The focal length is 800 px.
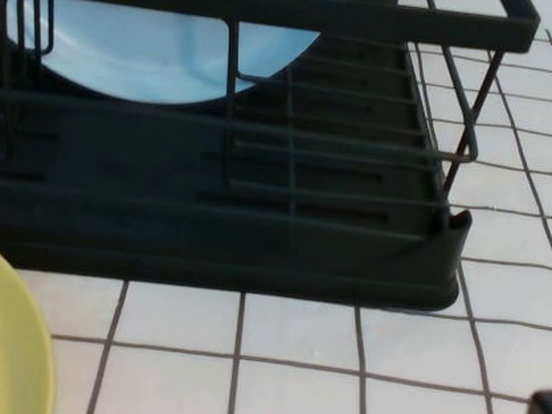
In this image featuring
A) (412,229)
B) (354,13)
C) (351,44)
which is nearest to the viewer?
(354,13)

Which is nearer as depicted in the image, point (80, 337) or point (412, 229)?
point (80, 337)

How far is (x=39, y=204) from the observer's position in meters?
0.330

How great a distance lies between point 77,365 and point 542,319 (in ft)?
0.630

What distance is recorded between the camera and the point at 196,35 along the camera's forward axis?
15.18 inches

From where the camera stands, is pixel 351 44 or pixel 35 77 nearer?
pixel 35 77

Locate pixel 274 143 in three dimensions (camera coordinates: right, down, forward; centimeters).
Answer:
(-0.1, -3.0, 38.2)

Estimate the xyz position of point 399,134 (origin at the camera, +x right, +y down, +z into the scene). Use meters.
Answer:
(0.061, -0.036, 0.402)

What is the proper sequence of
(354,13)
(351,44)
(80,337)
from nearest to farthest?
(354,13)
(80,337)
(351,44)

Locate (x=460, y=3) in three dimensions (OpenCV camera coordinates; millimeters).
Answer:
(128, -142, 567)

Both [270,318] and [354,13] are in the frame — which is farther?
[270,318]

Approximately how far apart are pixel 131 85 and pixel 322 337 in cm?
15.9

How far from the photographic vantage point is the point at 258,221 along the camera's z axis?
1.093 ft

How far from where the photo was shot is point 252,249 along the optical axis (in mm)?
326

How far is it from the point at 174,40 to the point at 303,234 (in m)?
0.122

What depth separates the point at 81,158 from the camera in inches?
13.95

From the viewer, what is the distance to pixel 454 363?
0.314 meters

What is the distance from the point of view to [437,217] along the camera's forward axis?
0.350m

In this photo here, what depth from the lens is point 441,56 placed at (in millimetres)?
503

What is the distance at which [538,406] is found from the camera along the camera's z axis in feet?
0.361

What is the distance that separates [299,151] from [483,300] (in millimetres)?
103

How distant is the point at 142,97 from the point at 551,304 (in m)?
0.209

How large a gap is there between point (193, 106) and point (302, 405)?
0.566ft
